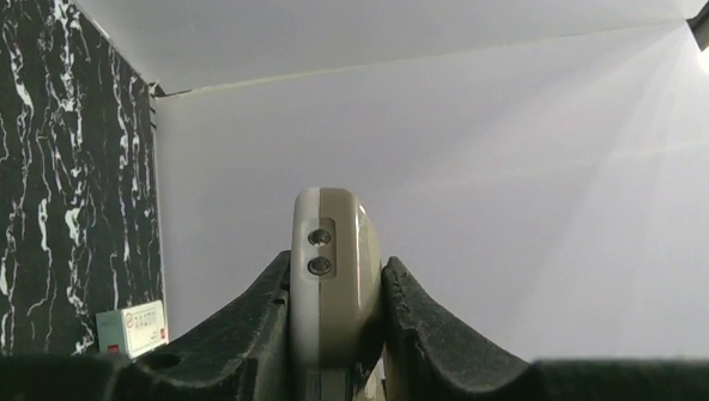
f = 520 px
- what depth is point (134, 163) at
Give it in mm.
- 748mm
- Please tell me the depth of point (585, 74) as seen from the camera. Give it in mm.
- 900mm
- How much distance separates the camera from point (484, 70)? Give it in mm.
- 916mm
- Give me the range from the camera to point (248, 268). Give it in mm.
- 846mm
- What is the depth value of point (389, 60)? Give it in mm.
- 933mm
